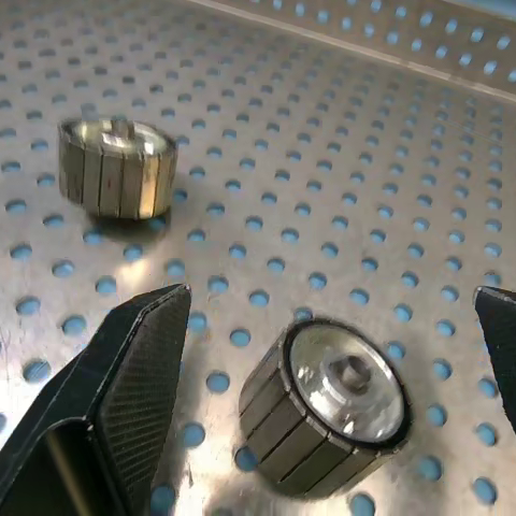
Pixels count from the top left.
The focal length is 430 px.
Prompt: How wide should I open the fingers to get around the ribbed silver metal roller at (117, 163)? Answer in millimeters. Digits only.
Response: 35

